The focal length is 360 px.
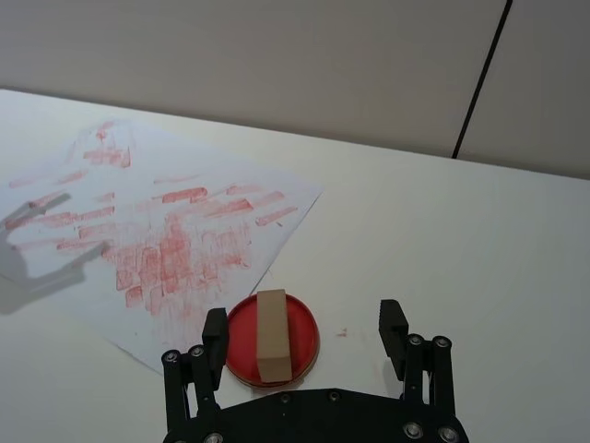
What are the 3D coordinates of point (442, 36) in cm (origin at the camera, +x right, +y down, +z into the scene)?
(12.1, -15.0, 29.1)

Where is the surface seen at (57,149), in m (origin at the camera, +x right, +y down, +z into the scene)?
(-0.259, -0.079, 0.396)

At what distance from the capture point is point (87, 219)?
32.8 cm

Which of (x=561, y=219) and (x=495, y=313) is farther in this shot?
(x=561, y=219)

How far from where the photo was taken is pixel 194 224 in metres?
0.320

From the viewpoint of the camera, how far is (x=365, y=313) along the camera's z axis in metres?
0.260

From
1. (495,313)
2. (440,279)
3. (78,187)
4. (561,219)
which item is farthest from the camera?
(78,187)

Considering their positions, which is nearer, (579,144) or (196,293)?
(196,293)

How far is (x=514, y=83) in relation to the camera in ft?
0.980

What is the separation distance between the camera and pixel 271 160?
37.4 cm

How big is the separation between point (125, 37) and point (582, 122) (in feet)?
1.462

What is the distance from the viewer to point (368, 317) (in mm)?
257

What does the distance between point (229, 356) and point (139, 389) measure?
6.0 centimetres

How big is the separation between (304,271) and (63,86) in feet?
1.343

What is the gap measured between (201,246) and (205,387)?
180 millimetres

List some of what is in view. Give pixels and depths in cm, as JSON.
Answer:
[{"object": "stamp", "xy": [271, 334], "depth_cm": 20.2}]

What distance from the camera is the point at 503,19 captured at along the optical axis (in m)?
0.268

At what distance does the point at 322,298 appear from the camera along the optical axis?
27.0 centimetres
